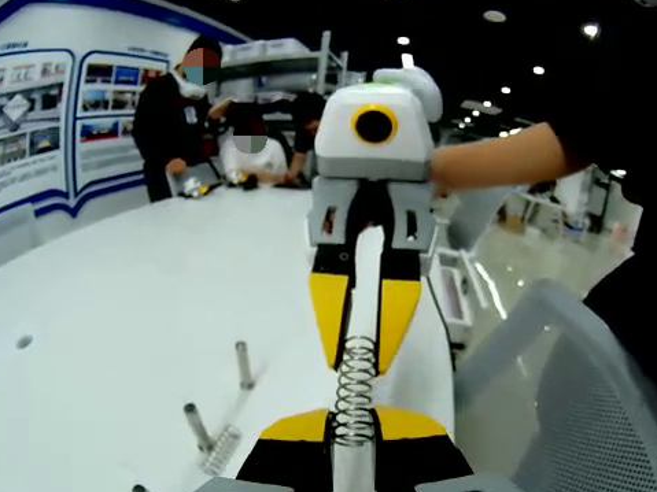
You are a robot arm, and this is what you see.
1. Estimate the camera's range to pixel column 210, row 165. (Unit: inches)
61.2 in.
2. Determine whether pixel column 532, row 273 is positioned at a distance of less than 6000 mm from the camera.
Yes.
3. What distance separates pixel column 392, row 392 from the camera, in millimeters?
284 mm.
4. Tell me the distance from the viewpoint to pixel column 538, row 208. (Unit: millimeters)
4521 mm.
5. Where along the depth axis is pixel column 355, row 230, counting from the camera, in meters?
0.184 m.
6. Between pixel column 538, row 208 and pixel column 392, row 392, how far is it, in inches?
230.8 in.
